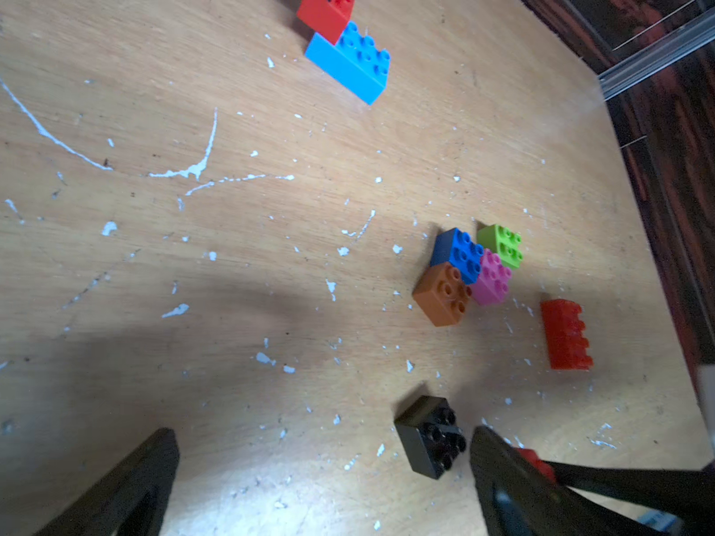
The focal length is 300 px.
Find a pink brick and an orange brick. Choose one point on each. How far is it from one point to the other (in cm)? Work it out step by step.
Pink brick: at (489, 289), depth ~ 24.2 cm
Orange brick: at (442, 295), depth ~ 20.9 cm
Offset in the image plane ~ 5.2 cm
Depth offset = 24.2 - 20.9 = 3.3 cm
Distance = sqrt(offset in the image plane**2 + depth offset**2) = sqrt(5.2**2 + 3.3**2) = 6.2 cm
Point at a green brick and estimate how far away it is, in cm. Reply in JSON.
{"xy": [495, 237], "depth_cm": 26.5}
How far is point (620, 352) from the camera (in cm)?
38.6
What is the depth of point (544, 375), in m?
0.287
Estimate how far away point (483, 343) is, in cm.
25.2
